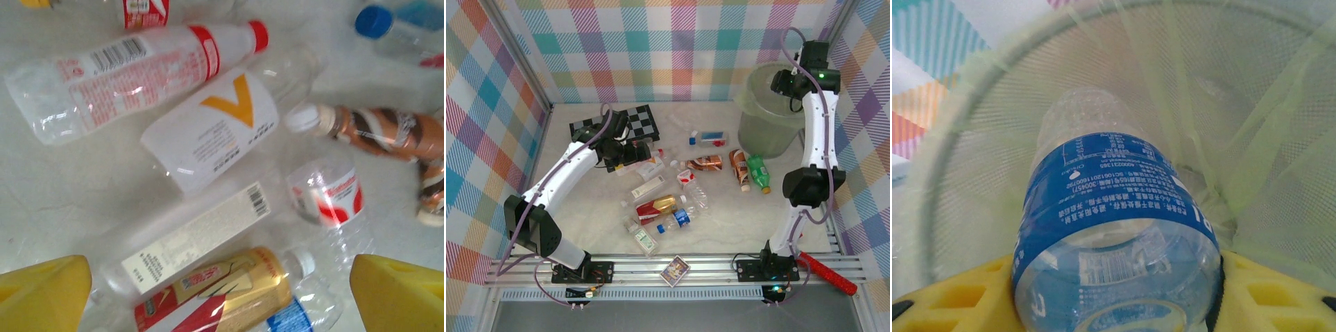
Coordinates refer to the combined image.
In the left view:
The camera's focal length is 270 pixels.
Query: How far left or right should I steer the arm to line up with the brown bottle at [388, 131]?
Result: Right 18.0cm.
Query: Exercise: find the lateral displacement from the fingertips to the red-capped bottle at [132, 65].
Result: Left 5.9cm.
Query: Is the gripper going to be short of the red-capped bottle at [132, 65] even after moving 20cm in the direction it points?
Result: No.
